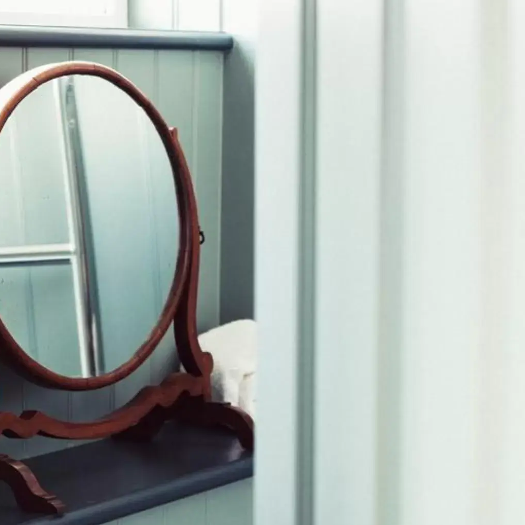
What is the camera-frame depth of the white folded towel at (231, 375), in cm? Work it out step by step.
Opposite edges: (253, 320), (253, 420)
True size parallel to the image plane: about 15.8 cm
Size in the image = 420 - 320 = 100 px
Focal length: about 1720 px
Depth = focal length * true size / size in the image = 1720 * 15.8 / 100 = 271.8 cm
